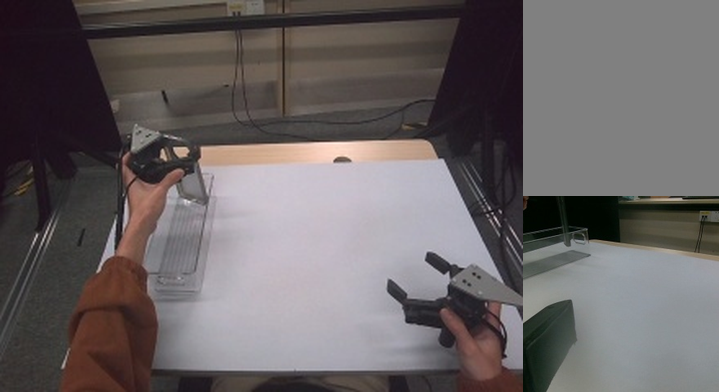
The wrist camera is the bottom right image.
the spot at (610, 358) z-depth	19.1 cm
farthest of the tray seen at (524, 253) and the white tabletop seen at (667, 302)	the tray
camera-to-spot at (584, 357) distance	19.8 cm
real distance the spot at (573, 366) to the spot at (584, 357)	1.4 cm
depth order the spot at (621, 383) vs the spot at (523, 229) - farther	the spot at (523, 229)
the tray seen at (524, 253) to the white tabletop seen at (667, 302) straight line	30.9 cm
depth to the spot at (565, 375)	18.1 cm
